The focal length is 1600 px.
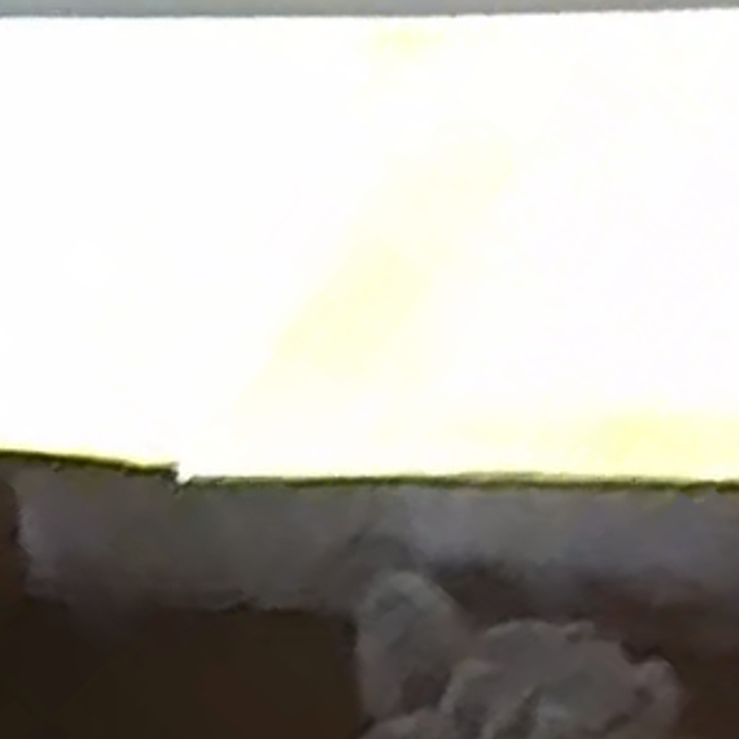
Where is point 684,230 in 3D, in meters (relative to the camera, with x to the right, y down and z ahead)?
(0.209, -0.092, 1.074)

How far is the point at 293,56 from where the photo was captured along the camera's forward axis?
901 millimetres

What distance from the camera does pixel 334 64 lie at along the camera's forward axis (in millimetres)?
921

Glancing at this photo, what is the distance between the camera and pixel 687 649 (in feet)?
3.13

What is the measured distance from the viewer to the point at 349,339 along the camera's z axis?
1019 millimetres

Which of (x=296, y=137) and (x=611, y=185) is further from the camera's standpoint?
(x=611, y=185)

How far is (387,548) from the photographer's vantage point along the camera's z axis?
3.311ft

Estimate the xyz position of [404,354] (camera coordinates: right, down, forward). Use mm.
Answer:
(23, -10, 1043)

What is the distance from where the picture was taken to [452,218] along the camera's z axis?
101.5 cm

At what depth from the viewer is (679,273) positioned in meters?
1.08

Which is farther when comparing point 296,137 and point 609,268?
point 609,268

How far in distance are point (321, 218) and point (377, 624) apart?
262 mm

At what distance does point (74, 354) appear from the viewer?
88.6 cm

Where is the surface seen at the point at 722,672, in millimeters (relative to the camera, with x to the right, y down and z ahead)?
(208, 179, 949)

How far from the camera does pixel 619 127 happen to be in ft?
3.39

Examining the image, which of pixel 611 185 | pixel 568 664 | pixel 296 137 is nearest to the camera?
pixel 568 664

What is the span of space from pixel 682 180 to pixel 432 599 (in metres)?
0.37

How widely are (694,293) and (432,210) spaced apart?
203 mm

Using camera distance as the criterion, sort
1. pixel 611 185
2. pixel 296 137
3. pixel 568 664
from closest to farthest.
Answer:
pixel 568 664
pixel 296 137
pixel 611 185

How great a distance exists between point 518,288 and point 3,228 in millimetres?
375

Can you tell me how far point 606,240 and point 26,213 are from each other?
411 millimetres

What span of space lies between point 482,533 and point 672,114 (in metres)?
0.30

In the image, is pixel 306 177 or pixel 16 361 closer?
pixel 16 361
